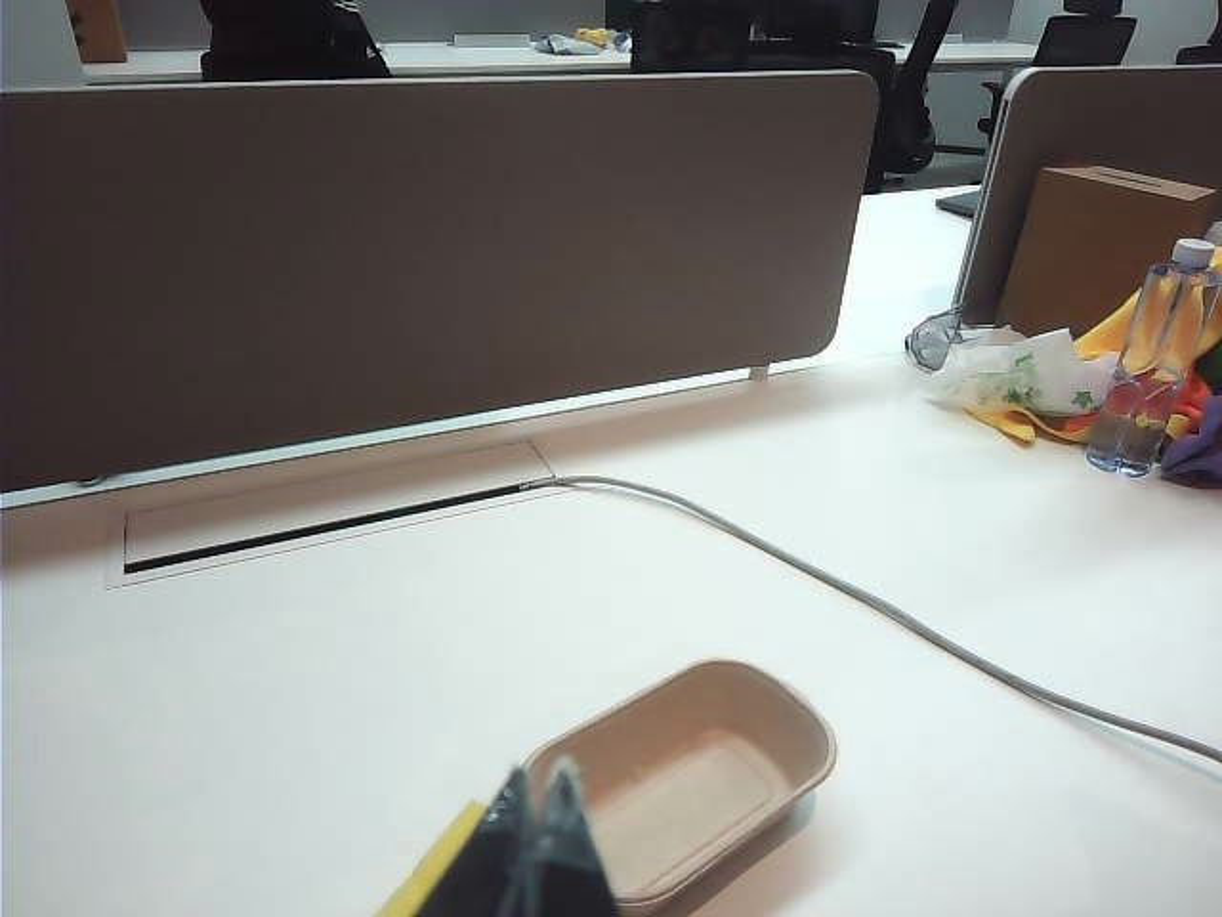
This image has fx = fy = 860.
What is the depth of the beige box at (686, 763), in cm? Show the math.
Real size ≈ 14.9 cm
Opposite edges: (591, 834), (788, 688)
Apparent size = √((788 - 591)² + (834 - 688)²) = 245 px
Distance = focal length · real size / apparent size = 860 · 14.9 / 245 = 52.3 cm
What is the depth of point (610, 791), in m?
0.534
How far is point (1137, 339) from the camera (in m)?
0.848
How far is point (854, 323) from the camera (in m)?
1.249
